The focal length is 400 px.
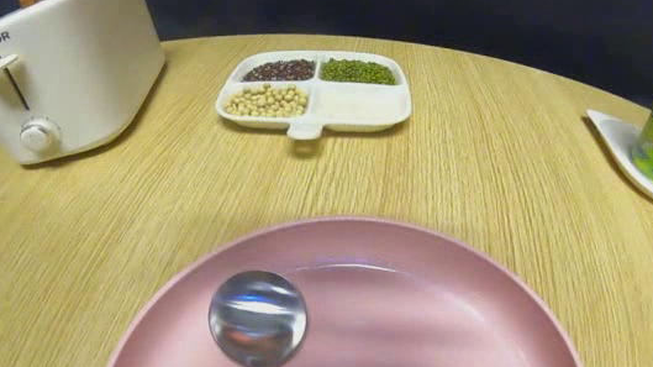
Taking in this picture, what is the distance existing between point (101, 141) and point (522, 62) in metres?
0.579

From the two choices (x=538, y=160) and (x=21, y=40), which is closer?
(x=21, y=40)

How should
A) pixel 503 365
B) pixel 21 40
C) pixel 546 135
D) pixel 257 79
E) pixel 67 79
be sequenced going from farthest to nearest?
pixel 257 79 > pixel 546 135 > pixel 67 79 > pixel 21 40 > pixel 503 365

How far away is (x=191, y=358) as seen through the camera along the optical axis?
15.6 centimetres

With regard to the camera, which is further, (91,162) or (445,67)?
(445,67)

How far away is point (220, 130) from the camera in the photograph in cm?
32.8

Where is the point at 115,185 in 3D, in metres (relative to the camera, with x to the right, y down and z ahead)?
(-0.154, -0.006, 0.275)

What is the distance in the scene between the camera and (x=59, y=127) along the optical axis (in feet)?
0.903

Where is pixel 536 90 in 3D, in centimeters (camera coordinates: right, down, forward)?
(24.3, -14.2, 42.1)

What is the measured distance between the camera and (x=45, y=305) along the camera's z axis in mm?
189

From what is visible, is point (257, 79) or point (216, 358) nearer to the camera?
point (216, 358)

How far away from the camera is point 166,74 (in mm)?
443

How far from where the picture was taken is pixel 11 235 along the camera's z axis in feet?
0.784

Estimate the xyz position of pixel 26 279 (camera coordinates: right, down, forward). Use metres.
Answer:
(-0.195, 0.058, 0.205)

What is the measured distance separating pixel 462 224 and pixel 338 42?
0.364 meters

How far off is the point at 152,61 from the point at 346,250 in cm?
33.7

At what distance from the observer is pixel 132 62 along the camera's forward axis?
13.23 inches

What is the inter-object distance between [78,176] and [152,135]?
75 millimetres

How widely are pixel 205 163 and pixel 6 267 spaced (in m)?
0.170

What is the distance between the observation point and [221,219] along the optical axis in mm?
242

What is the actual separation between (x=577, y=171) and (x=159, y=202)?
32.6cm

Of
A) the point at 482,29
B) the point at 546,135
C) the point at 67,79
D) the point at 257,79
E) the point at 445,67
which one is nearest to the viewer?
the point at 67,79

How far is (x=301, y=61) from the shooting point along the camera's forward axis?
16.22 inches
